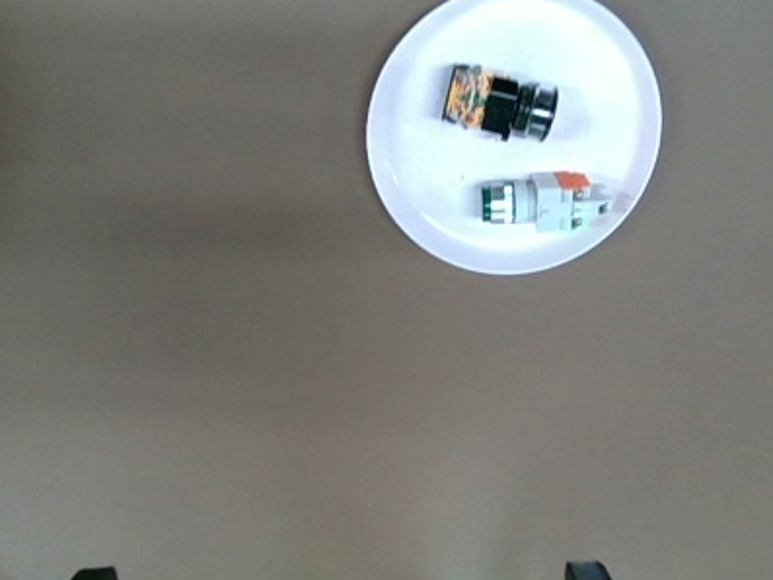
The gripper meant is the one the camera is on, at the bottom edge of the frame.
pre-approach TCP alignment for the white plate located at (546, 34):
107 millimetres to the right, then 188 millimetres up
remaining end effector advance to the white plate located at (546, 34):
313 millimetres
